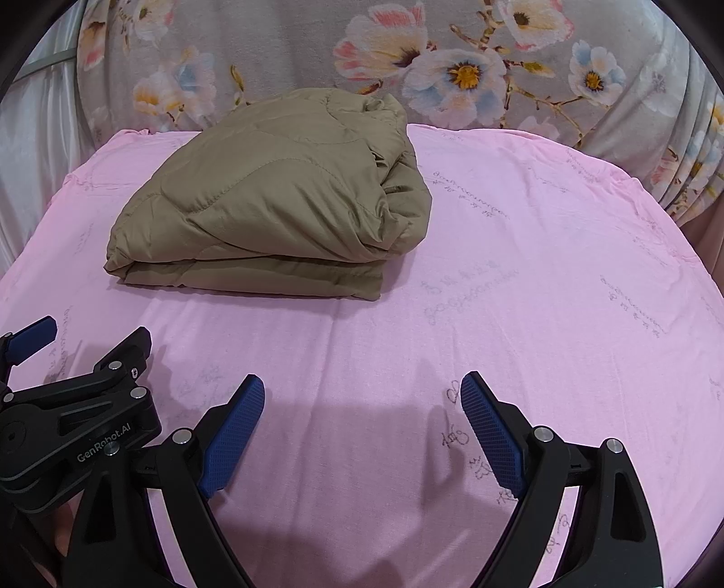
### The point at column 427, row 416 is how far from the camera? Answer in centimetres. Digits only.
12.9

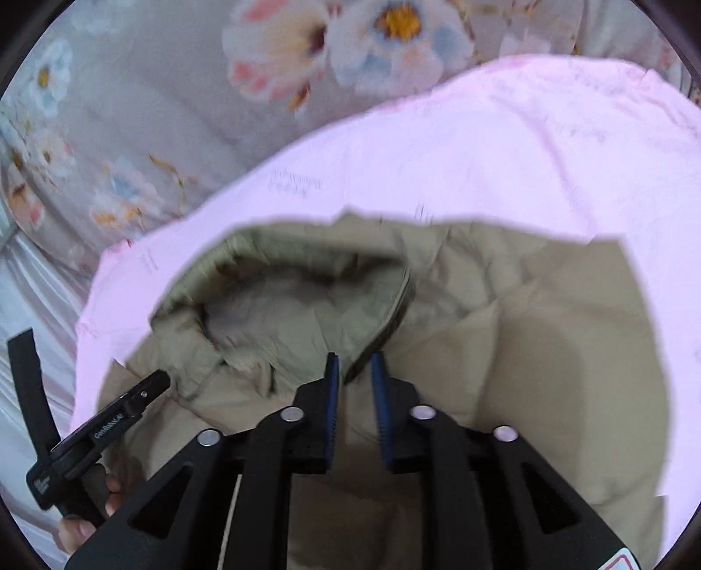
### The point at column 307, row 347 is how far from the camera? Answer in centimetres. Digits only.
15.5

